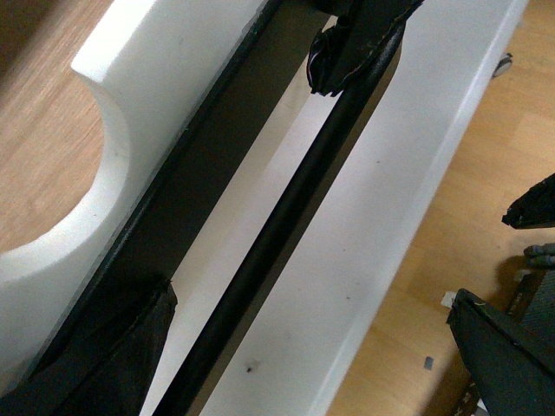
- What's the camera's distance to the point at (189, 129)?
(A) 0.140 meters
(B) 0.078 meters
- (B) 0.078 meters
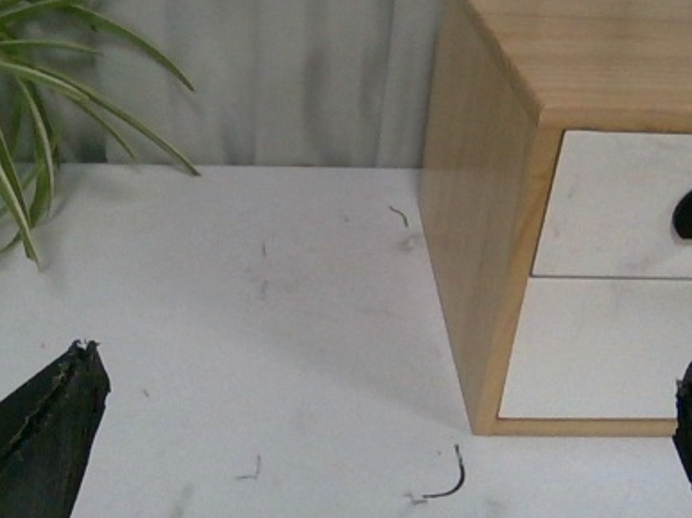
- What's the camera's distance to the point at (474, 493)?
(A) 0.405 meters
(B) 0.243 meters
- (A) 0.405 meters
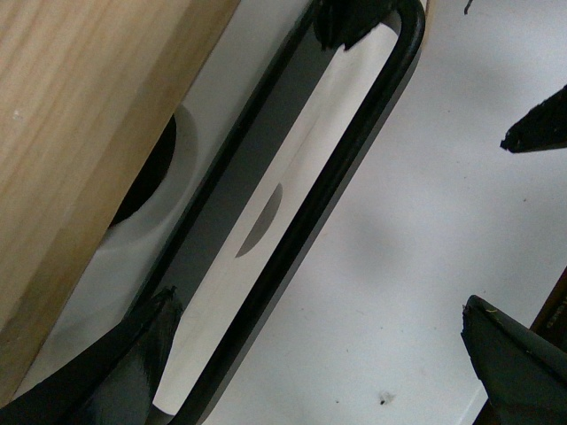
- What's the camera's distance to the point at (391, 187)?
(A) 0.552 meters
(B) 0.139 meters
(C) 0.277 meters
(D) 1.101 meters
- (C) 0.277 meters
